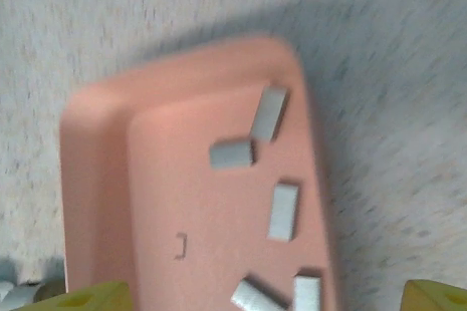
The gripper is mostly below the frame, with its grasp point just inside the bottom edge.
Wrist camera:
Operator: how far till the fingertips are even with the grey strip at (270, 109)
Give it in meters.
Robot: 0.12 meters.
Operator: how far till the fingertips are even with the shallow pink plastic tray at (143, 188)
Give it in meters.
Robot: 0.13 meters.
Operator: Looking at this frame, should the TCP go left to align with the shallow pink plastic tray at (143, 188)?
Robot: Yes.
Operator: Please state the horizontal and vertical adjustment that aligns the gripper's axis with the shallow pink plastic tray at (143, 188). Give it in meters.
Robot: 0.07 meters left, 0.05 meters down.
